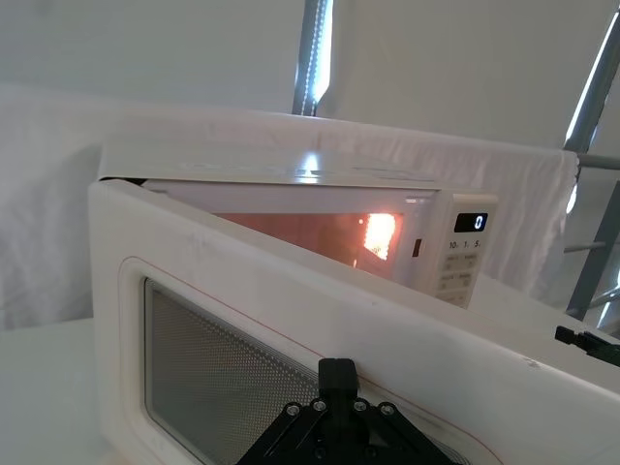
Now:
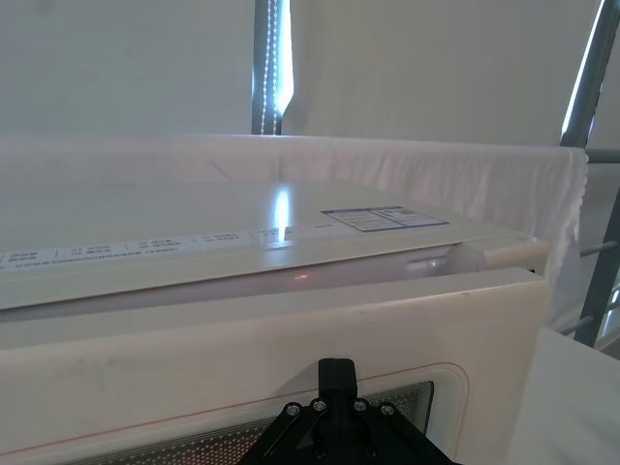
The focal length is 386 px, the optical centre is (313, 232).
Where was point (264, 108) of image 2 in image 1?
[306, 96]
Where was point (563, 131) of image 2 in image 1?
[567, 137]
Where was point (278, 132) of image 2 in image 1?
[314, 115]
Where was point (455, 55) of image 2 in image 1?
[470, 62]
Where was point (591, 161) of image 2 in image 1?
[582, 164]
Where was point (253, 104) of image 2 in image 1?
[295, 92]
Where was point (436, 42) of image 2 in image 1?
[453, 49]
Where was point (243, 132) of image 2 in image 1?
[287, 112]
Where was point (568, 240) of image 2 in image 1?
[554, 232]
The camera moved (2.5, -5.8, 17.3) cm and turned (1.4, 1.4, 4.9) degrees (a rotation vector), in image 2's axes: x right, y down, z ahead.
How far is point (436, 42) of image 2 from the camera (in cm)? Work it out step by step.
In image 1: (453, 49)
Lens distortion: small
Corrected for the turn = (453, 49) rotated by (-1.4, -1.4, -4.9) degrees = (426, 51)
Disparity in x = 426 − 436 = -10 px
Pixels from centre = 426 − 313 = 113 px
Depth = (focal length × move right − pixels from centre × move ahead) / disparity = (386 × 2.5 − 113 × 17.3) / (-10) = (965 − 1954.9) / (-10) = -989.9 / (-10) = 99.0 cm
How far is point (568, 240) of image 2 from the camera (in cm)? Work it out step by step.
In image 1: (554, 232)
Lens distortion: small
Corrected for the turn = (554, 232) rotated by (-1.4, -1.4, -4.9) degrees = (541, 221)
Disparity in x = 541 − 568 = -27 px
Pixels from centre = 541 − 313 = 228 px
Depth = (focal length × move right − pixels from centre × move ahead) / disparity = (386 × 2.5 − 228 × 17.3) / (-27) = (965 − 3944.4) / (-27) = -2979.4 / (-27) = 110.3 cm
